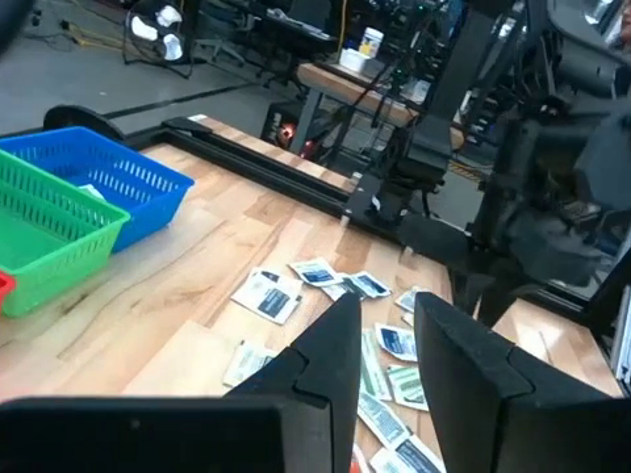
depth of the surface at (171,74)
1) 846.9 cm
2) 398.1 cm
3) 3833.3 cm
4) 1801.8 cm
2)
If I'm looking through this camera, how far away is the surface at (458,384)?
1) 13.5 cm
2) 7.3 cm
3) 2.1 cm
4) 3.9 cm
2)
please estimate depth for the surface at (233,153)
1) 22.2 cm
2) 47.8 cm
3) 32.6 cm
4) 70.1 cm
4)
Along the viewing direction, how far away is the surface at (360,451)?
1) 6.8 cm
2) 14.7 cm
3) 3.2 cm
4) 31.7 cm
4)
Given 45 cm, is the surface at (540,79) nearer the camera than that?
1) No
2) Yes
2)
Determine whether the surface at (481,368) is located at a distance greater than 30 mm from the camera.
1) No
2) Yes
2)
